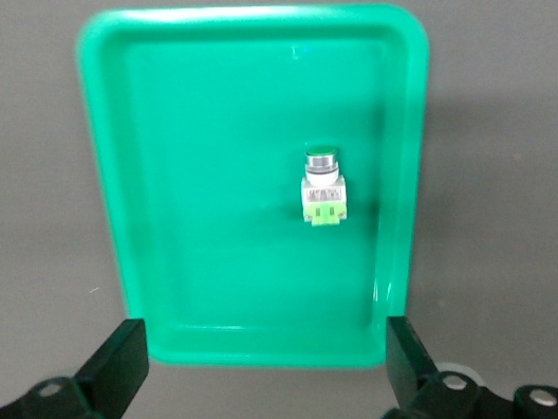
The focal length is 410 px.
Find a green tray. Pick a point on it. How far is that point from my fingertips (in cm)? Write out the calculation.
Where the fingertips would meet: pixel (268, 344), depth ≈ 16.4 cm
Green tray: pixel (209, 101), depth ≈ 34.4 cm
Ahead = object depth - fingertip depth = 34.4 - 16.4 = 18.0 cm
Right of the fingertips ≈ -6.0 cm
Down from the fingertips ≈ -13.7 cm
Distance = √(ahead² + right² + down²) = √(18.0² + (-6.0)² + (-13.7)²) = 23.4 cm
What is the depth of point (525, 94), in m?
0.334
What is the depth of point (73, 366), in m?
0.458
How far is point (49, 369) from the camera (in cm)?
46.1
